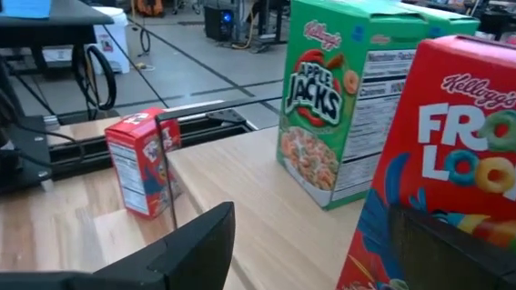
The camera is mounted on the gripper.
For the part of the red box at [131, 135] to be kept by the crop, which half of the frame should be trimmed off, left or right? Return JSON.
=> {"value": "right"}
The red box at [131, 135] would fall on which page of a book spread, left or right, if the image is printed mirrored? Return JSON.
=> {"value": "right"}
